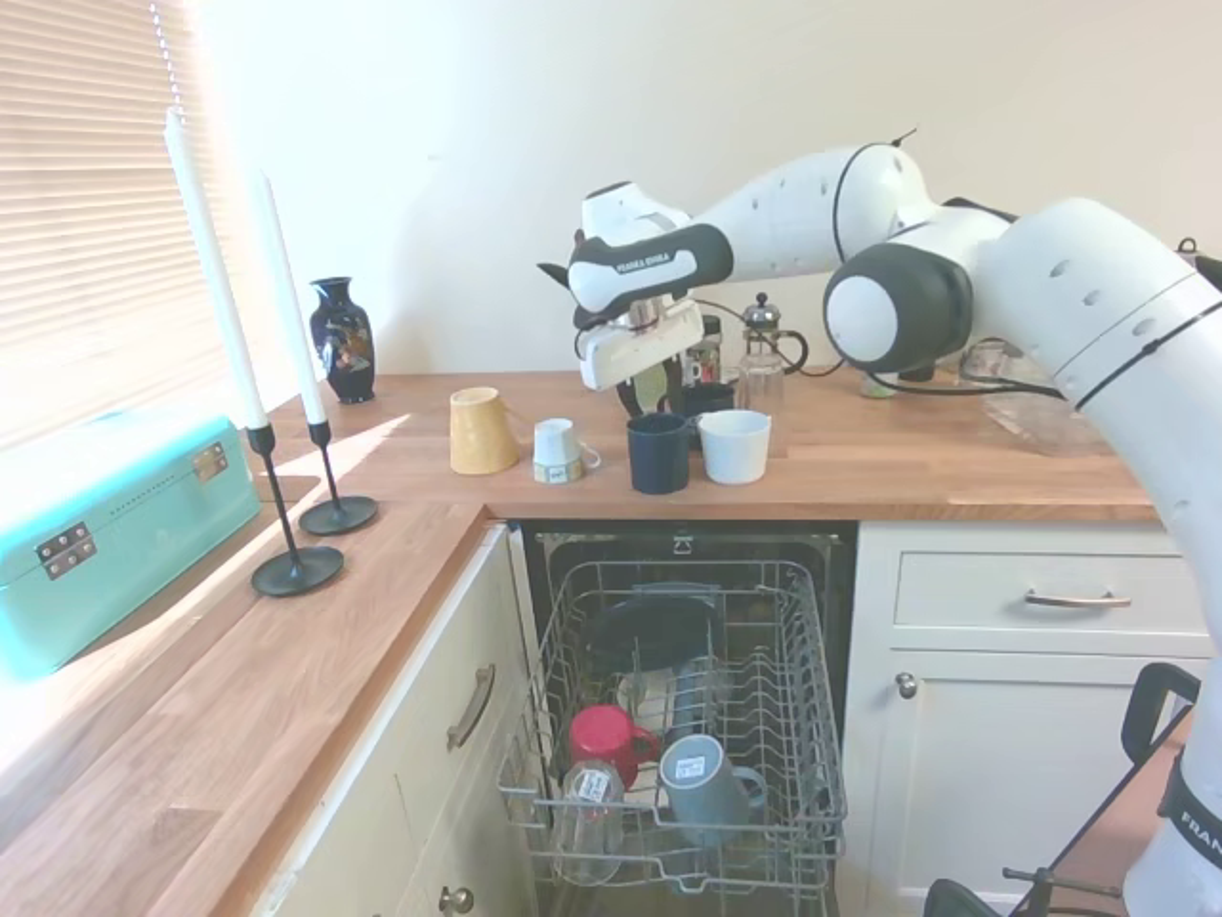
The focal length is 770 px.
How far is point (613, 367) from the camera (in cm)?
106.5
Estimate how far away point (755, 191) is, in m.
0.739
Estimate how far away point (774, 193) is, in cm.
71.9
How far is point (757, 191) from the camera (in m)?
0.737
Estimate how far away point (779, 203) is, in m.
0.705
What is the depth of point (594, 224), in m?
0.978
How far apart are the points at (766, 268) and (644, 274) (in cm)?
13.8
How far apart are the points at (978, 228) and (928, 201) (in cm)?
5.7
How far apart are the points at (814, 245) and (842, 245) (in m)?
0.027
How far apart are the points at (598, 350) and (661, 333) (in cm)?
10.7
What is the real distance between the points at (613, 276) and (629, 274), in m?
0.025
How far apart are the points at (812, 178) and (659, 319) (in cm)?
42.2
